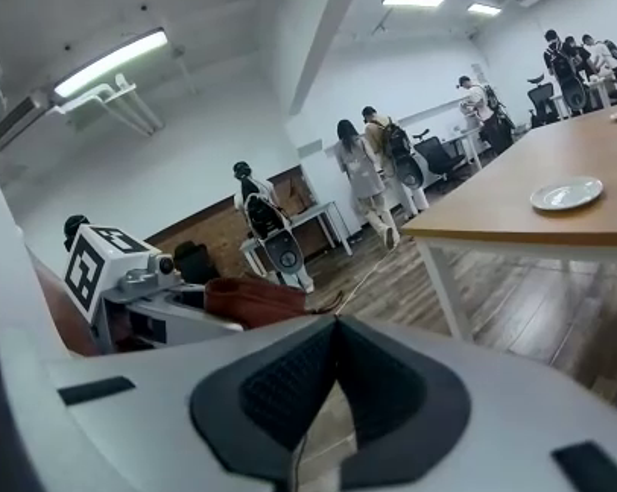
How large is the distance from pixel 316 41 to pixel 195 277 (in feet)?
8.87

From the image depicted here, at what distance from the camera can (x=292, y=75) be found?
1.92 metres

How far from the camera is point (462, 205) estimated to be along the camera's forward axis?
534mm

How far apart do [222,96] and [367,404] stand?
3463 mm

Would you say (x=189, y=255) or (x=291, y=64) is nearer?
(x=291, y=64)

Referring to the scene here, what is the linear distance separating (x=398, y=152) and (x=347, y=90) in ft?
4.46

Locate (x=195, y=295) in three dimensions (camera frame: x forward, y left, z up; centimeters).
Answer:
(23.0, 11.6, -5.3)

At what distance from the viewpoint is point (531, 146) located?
64.7 cm

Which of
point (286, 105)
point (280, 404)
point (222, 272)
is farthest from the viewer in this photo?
point (222, 272)

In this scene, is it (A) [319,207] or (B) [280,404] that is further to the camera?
(A) [319,207]

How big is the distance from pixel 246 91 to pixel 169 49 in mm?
1280

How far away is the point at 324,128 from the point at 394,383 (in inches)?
129.30

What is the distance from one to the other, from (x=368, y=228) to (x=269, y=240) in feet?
5.88

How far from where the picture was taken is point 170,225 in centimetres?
277.6

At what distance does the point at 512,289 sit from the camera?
1018mm

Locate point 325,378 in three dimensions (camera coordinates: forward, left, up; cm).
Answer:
(10.5, -0.7, -6.4)

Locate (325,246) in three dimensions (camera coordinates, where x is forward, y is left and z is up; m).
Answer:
(3.223, -0.243, -0.014)

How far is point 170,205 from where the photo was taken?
8.997 ft

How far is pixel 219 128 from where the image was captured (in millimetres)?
2687

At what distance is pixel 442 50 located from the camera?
3.01 m

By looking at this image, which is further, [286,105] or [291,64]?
[286,105]

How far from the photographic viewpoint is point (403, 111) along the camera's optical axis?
3.06m

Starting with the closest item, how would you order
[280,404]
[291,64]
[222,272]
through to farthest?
[280,404]
[291,64]
[222,272]
